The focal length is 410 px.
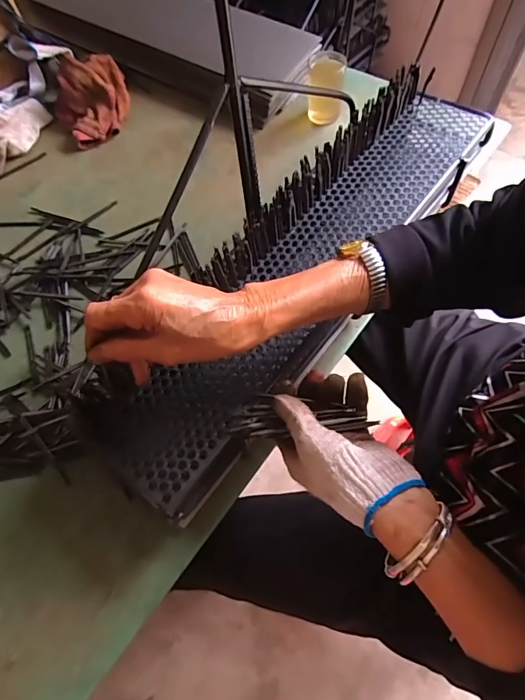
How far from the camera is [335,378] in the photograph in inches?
14.18

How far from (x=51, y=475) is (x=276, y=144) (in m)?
0.577

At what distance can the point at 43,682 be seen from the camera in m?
0.370

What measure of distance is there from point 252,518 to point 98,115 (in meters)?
0.681

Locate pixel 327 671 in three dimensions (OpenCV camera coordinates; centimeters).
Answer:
(13.7, 67.1, 85.7)

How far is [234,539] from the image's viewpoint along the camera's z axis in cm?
50.3

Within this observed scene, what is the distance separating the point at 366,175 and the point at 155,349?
35.4cm

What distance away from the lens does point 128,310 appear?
11.35 inches

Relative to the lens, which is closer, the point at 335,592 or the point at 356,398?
the point at 356,398

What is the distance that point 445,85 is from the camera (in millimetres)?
1580

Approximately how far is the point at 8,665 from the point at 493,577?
0.420 meters

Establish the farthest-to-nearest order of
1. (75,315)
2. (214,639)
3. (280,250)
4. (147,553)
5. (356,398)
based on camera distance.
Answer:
(214,639) → (75,315) → (280,250) → (147,553) → (356,398)

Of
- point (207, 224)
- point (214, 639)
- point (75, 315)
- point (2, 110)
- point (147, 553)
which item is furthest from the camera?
point (214, 639)

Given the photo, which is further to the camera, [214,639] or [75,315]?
[214,639]

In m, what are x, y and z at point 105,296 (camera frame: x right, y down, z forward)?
(-0.211, -0.072, 0.551)

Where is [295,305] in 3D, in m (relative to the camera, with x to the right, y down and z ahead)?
(0.026, -0.035, 0.324)

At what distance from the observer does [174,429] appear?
0.388 m

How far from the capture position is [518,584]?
31.9cm

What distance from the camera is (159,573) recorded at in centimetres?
40.1

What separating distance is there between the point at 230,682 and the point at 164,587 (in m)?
0.634

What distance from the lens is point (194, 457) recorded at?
1.212 feet

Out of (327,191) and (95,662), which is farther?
(327,191)

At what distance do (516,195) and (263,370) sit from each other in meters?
0.250
